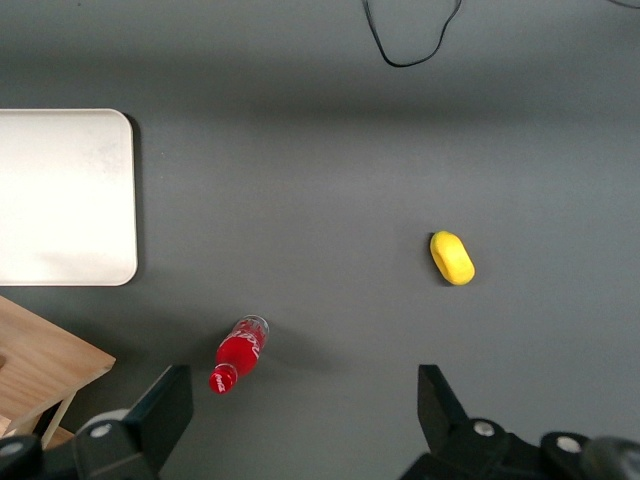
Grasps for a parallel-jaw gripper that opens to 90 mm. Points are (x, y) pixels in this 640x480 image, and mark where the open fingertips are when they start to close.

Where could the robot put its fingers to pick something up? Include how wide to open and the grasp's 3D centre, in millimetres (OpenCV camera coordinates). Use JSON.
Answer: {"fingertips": [[430, 267], [467, 248]], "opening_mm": 62, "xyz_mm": [188, 27, 584]}

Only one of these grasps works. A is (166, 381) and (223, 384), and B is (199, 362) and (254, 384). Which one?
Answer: B

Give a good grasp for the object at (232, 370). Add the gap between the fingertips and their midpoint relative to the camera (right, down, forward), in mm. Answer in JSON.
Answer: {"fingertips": [[209, 361], [245, 381]], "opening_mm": 50, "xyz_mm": [-114, 155, 453]}

